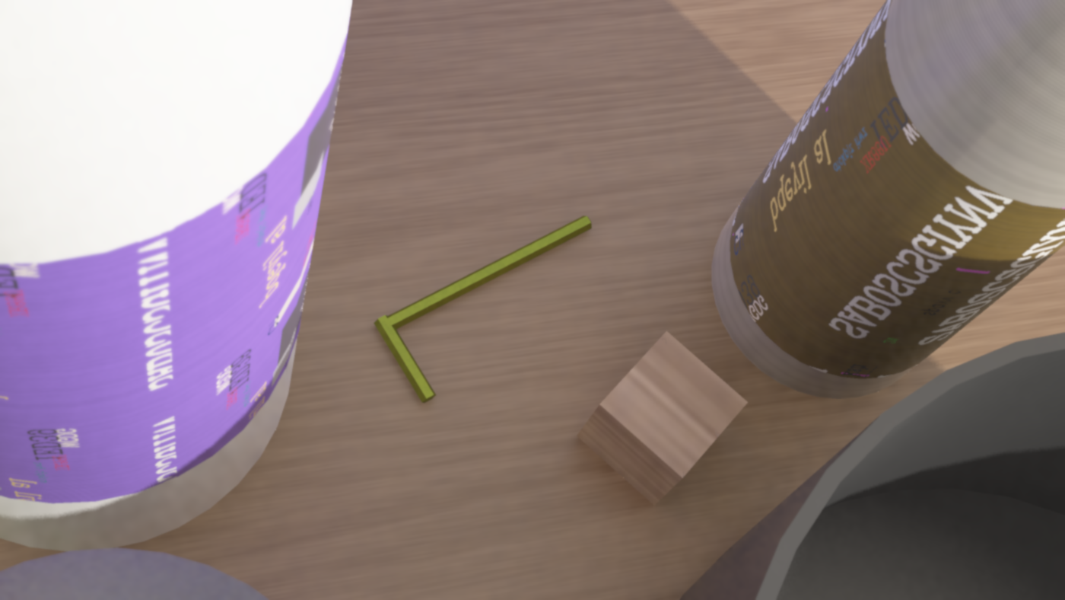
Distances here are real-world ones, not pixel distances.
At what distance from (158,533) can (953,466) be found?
17.0 cm

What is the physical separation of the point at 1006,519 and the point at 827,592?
4.8 centimetres

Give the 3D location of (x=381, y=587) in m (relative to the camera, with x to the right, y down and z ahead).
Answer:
(-0.032, 0.061, 0.348)

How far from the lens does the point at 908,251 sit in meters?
0.312

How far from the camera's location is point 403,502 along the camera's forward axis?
0.356 m

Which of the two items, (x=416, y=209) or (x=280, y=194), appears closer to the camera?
(x=280, y=194)

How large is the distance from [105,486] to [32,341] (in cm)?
7.8

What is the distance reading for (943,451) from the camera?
1.131ft

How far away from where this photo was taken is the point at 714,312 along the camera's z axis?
38.6 centimetres

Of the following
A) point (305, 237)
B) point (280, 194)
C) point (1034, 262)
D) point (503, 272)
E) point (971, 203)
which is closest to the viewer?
point (280, 194)

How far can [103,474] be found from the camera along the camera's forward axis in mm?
289

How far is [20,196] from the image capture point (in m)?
0.181

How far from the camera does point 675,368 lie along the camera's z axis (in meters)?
0.354

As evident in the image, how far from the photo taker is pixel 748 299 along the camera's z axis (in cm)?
36.9

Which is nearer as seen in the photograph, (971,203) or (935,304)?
(971,203)

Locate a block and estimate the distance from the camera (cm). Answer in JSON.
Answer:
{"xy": [661, 418], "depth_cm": 34.9}

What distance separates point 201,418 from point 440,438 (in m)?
0.087

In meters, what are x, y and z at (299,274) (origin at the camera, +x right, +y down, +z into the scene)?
(-0.039, -0.004, 0.275)
